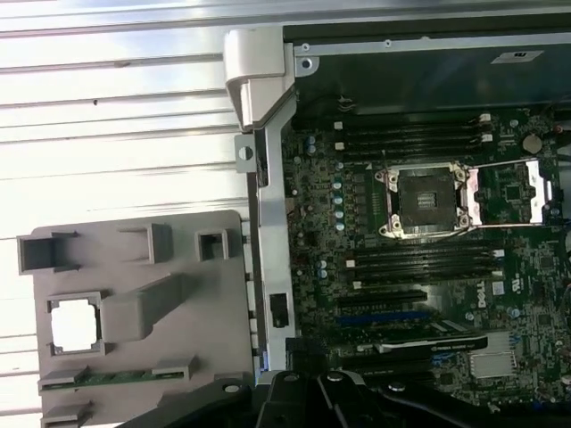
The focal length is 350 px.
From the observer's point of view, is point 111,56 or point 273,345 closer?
point 273,345

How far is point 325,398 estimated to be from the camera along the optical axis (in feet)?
0.348

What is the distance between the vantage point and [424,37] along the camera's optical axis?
8.36 inches

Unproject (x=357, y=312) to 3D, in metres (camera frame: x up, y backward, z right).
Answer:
(-0.095, -0.355, 0.072)

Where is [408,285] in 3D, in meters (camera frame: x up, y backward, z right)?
(-0.068, -0.357, 0.125)

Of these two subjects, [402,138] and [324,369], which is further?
[402,138]

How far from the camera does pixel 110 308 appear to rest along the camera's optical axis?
0.225m

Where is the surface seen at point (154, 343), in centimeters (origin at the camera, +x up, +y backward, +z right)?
(-12.9, -36.1, -13.4)

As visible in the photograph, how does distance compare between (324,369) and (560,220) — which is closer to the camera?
(324,369)

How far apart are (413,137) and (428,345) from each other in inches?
7.94

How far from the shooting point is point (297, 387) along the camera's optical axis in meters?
0.106

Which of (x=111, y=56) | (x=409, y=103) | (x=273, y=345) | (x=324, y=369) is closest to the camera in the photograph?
(x=324, y=369)

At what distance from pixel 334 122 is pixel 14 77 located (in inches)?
13.49

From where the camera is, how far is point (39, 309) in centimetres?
35.9

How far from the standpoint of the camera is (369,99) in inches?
12.76

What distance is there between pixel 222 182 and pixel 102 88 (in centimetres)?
16.5

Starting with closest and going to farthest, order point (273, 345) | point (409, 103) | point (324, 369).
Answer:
point (324, 369)
point (273, 345)
point (409, 103)

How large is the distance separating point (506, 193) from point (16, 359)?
1.768ft

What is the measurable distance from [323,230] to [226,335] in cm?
14.8

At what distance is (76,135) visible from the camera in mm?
373

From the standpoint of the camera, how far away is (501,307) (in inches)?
14.16

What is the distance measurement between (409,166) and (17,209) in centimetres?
41.3

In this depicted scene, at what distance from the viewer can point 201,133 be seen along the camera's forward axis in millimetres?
376
